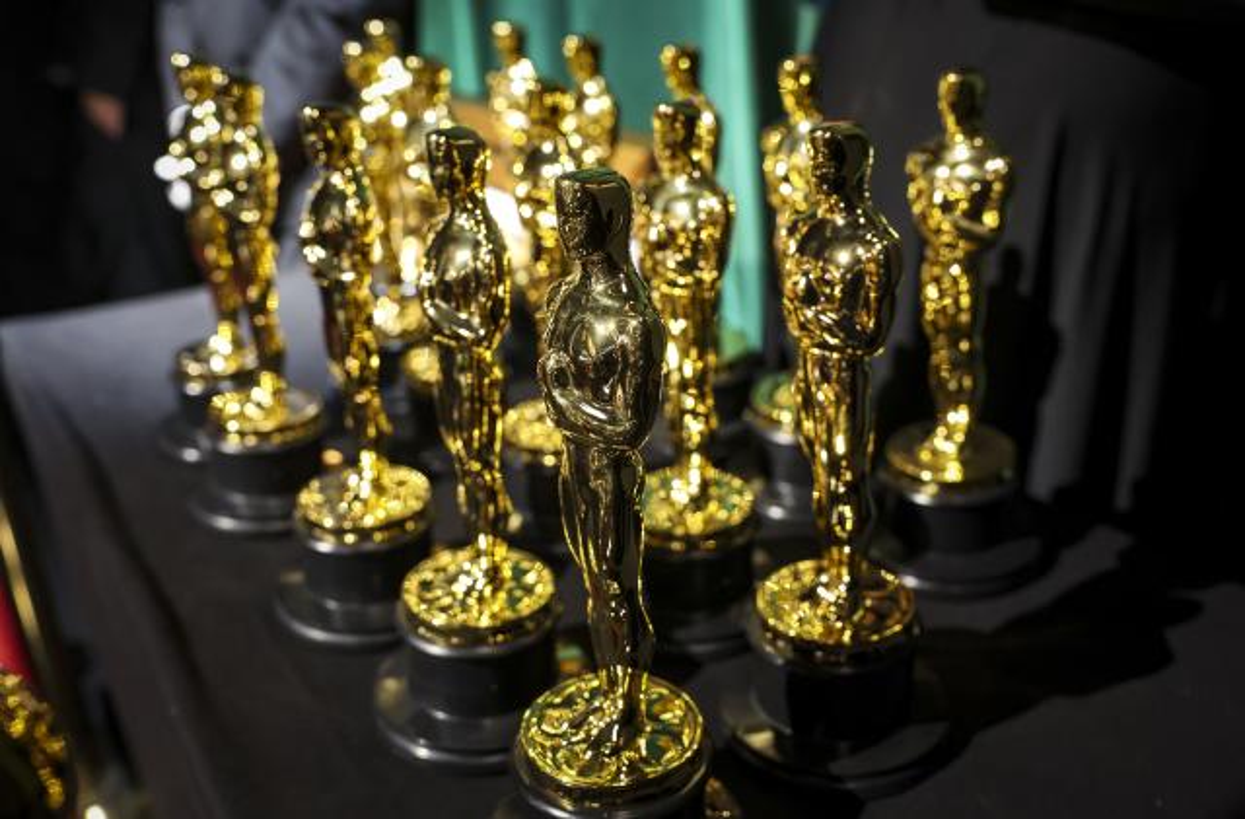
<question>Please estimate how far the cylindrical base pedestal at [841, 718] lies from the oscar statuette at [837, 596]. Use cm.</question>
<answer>6.8 cm.</answer>
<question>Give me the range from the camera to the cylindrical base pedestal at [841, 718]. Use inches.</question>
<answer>44.0 in.</answer>
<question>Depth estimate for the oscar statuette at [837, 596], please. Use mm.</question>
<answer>1125 mm.</answer>
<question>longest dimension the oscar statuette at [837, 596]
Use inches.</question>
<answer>14.4 in.</answer>
